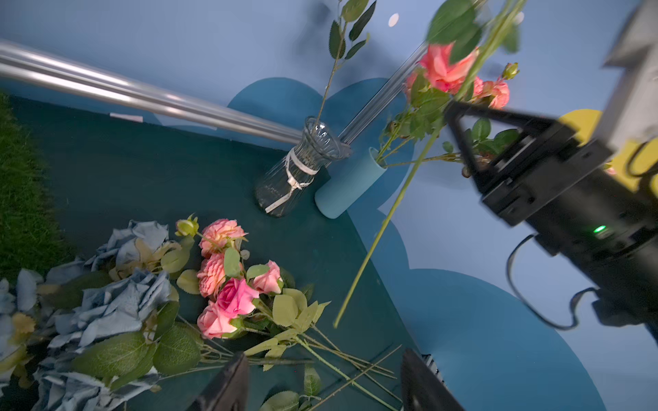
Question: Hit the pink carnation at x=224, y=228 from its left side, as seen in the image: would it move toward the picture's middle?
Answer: yes

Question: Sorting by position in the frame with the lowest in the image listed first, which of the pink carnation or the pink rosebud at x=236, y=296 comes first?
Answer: the pink rosebud

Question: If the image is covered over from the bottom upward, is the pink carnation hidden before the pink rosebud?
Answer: no

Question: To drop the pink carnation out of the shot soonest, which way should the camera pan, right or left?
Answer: right

